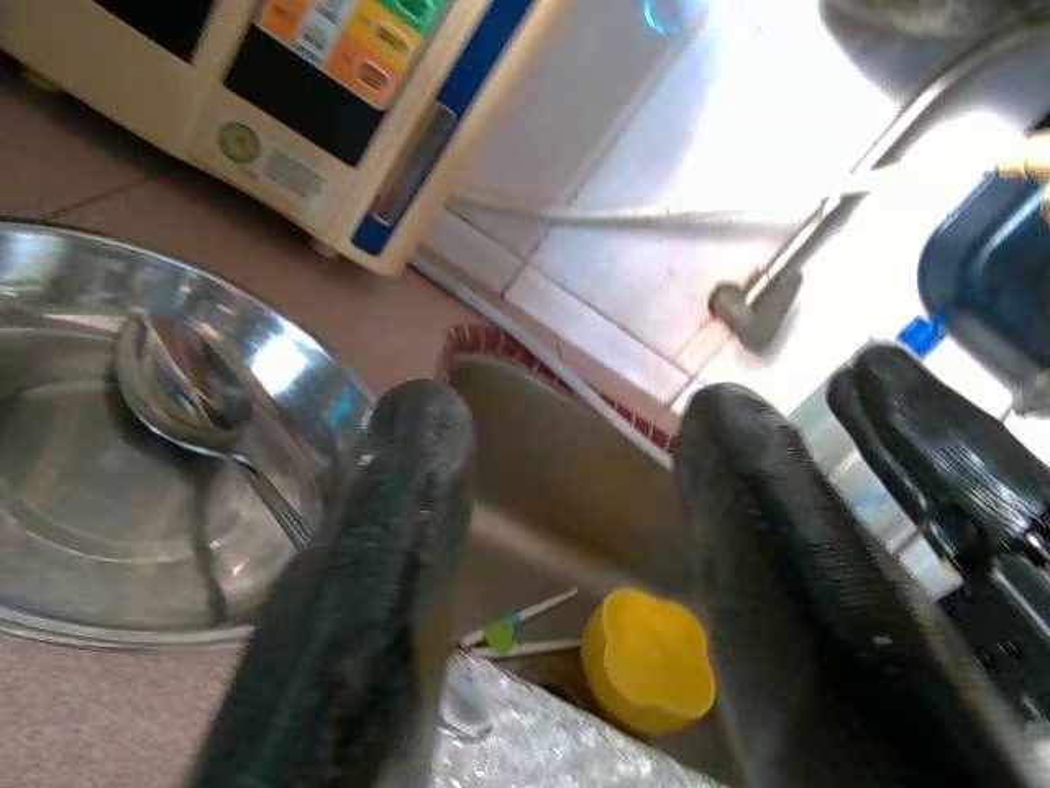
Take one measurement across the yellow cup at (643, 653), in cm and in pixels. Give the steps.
True size ≈ 10.7 cm
Opposite edges: (631, 588), (659, 734)
Size in pixels = sqrt((659 - 631)^2 + (734 - 588)^2) = 149 px
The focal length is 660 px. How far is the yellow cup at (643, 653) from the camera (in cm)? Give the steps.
Depth = focal length * true size / size in pixels = 660 * 10.7 / 149 = 47.4 cm
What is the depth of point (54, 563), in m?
0.164
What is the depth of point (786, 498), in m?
0.072
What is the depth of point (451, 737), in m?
0.158
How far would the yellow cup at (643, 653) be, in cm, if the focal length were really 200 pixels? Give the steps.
Depth = focal length * true size / size in pixels = 200 * 10.7 / 149 = 14.4 cm
